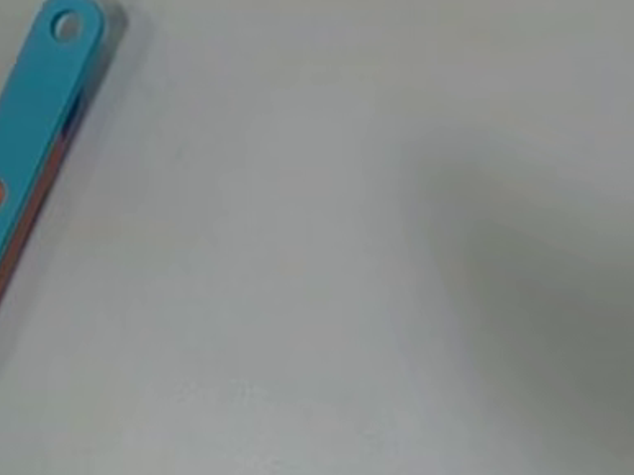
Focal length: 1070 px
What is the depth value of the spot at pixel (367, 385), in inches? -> 10.4
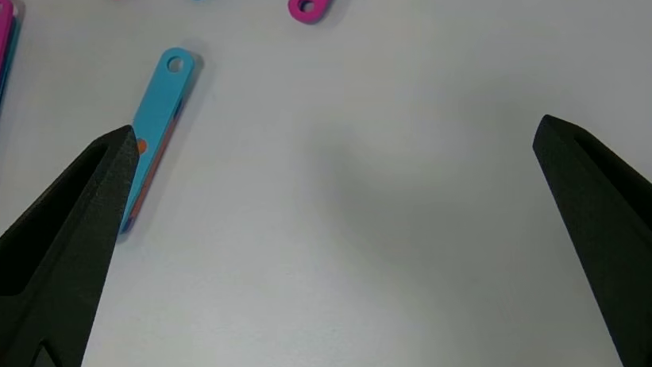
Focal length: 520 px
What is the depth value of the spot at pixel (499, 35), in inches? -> 11.2
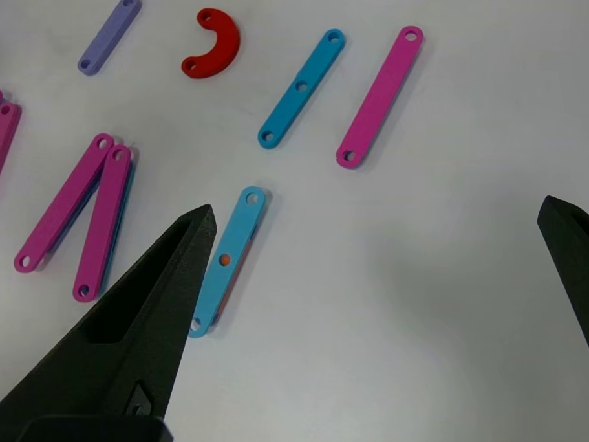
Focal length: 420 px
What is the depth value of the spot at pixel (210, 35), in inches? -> 15.4
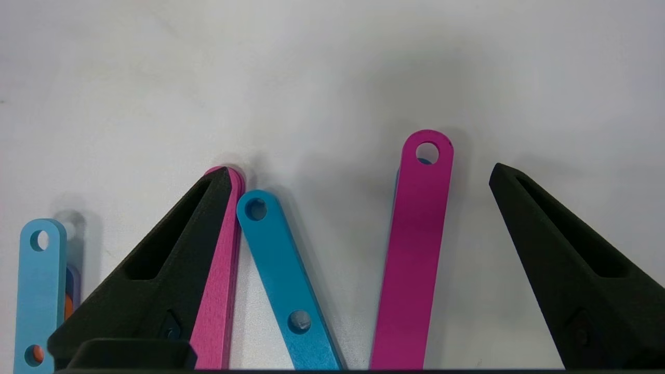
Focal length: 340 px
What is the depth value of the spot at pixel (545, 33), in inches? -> 5.7
